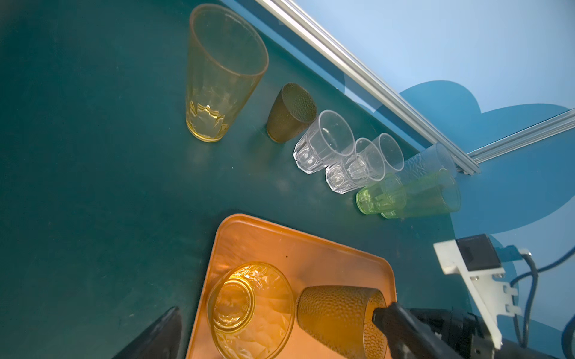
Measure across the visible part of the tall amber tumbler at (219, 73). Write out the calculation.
True span ≈ 7.9 cm
Edges: (187, 72), (262, 75)
Span in pixels = √((262 - 187)² + (75 - 72)²) = 75 px
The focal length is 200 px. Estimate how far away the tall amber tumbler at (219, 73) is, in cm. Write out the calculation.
Distance from the camera = focal length · true span / span in pixels = 200 · 7.9 / 75 = 21.1 cm
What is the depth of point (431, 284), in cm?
51.0
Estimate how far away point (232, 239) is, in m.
0.280
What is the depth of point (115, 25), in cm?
29.0
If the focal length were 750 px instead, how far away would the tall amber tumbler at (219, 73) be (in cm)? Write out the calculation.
Distance from the camera = focal length · true span / span in pixels = 750 · 7.9 / 75 = 79.0 cm
